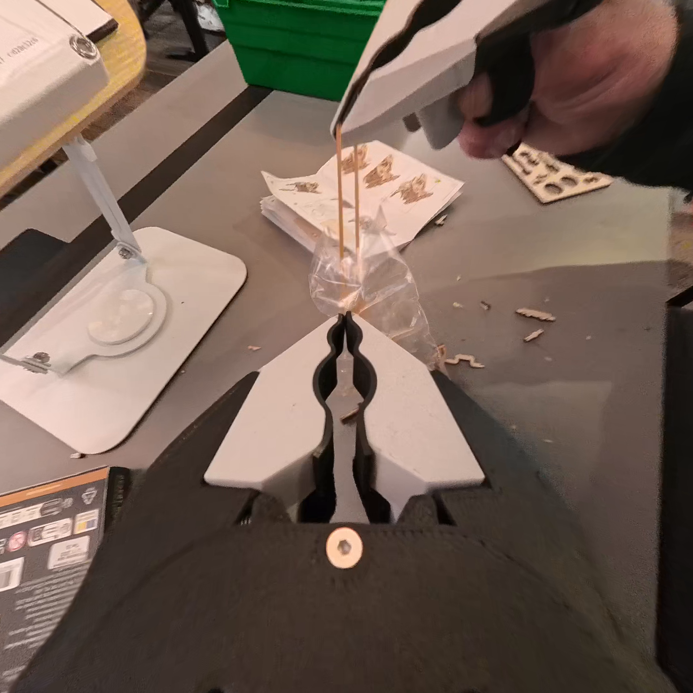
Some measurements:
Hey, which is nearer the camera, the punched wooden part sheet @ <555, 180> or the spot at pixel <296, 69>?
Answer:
In this photo, of the punched wooden part sheet @ <555, 180> and the spot at pixel <296, 69>, the one closer to the camera is the punched wooden part sheet @ <555, 180>.
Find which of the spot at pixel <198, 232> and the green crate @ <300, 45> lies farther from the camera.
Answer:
In terms of distance to the camera, between the spot at pixel <198, 232> and the green crate @ <300, 45> the larger belongs to the green crate @ <300, 45>.
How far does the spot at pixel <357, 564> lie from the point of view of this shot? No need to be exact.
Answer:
The camera depth at the spot at pixel <357, 564> is 5 cm.
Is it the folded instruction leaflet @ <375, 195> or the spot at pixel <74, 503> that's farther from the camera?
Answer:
When the folded instruction leaflet @ <375, 195> and the spot at pixel <74, 503> are compared by camera distance, the farther is the folded instruction leaflet @ <375, 195>.
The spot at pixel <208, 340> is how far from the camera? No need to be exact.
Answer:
The camera depth at the spot at pixel <208, 340> is 28 cm.
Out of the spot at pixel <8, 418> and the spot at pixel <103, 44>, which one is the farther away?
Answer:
Of the spot at pixel <8, 418> and the spot at pixel <103, 44>, the one sitting further away is the spot at pixel <8, 418>.
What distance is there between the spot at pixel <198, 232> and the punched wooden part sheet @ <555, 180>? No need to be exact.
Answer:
The segment joining the spot at pixel <198, 232> and the punched wooden part sheet @ <555, 180> has a length of 43 cm.
